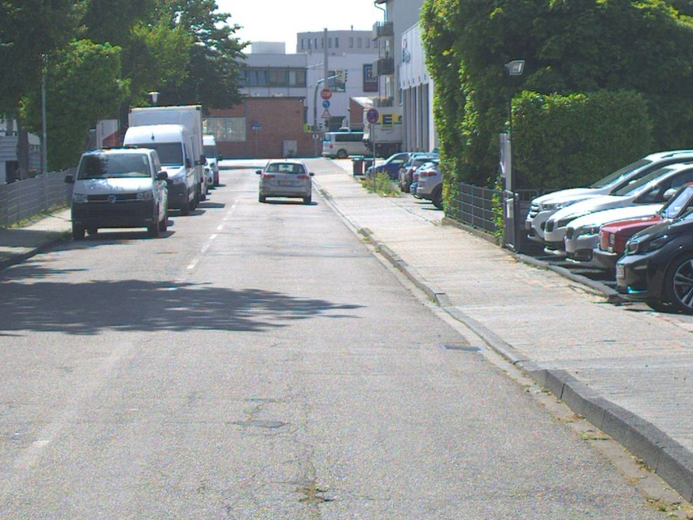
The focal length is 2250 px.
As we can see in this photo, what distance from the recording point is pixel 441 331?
894 inches

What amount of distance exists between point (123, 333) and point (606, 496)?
11.3m

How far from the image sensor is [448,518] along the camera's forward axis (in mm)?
10205

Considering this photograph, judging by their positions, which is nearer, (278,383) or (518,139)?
(278,383)

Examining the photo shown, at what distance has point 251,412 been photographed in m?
14.6

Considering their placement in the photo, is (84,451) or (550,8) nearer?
(84,451)

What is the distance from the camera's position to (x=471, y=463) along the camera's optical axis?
477 inches

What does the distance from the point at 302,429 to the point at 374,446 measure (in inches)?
39.8

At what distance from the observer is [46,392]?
15964mm

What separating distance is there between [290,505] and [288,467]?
1.41m

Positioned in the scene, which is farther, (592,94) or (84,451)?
(592,94)

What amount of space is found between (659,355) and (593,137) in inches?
843

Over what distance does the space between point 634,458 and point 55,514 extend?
3.75 m

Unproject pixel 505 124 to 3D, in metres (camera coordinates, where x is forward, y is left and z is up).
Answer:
(43.77, -3.09, 2.62)

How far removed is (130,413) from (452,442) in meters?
2.36

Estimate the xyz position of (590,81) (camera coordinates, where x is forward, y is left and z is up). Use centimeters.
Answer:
(4169, -454, 330)

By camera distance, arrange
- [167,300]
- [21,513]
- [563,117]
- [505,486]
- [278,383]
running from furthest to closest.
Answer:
[563,117], [167,300], [278,383], [505,486], [21,513]

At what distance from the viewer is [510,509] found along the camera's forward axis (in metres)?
10.6

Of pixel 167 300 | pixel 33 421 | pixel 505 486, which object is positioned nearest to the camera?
pixel 505 486

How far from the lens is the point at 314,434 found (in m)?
13.5

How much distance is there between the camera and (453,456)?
491 inches

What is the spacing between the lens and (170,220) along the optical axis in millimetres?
49316

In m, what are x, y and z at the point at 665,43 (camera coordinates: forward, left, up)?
(41.85, -5.96, 4.00)
